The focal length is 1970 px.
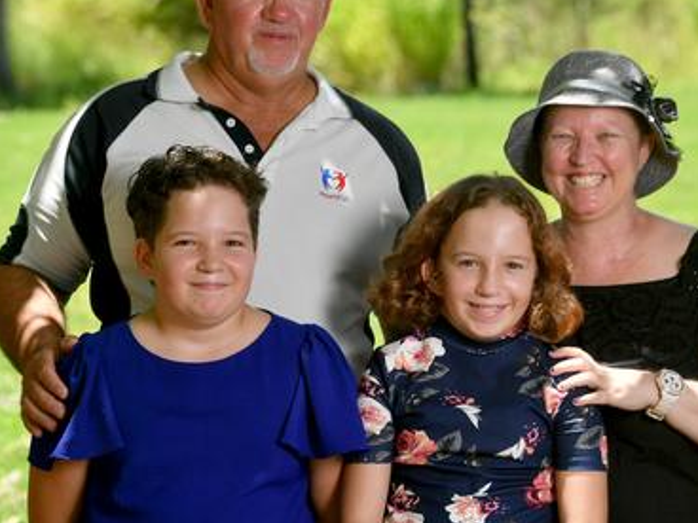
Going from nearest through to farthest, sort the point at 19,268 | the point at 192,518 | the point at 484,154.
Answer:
the point at 192,518
the point at 19,268
the point at 484,154

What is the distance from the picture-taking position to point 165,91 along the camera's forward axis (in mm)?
4085

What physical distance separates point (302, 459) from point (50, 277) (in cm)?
96

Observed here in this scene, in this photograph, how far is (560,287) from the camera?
3529 mm

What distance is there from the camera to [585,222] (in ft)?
12.3

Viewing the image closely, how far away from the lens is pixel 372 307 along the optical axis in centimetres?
377

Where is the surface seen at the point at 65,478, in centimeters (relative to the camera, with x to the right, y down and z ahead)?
(-51, 39, 350)

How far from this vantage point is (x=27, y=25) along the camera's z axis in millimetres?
28606

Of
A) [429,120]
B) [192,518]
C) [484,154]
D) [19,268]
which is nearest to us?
[192,518]

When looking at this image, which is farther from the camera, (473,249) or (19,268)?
(19,268)

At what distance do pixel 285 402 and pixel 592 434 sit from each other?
548mm

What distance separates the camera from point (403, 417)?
3521 millimetres

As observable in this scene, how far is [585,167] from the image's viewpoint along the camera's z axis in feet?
12.1

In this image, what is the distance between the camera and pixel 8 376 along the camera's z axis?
9.07 meters

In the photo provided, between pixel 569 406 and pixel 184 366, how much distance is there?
0.68 meters

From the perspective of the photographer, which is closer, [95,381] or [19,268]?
[95,381]

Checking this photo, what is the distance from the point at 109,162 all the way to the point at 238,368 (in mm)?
794

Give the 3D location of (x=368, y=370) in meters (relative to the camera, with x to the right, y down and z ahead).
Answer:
(0.04, 0.20, 3.58)

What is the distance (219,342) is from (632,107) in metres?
0.90

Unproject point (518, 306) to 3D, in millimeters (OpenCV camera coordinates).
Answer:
(302, 79, 3503)

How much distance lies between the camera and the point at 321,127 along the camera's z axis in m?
4.11

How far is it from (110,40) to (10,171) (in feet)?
40.7

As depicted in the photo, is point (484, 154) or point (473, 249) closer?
point (473, 249)
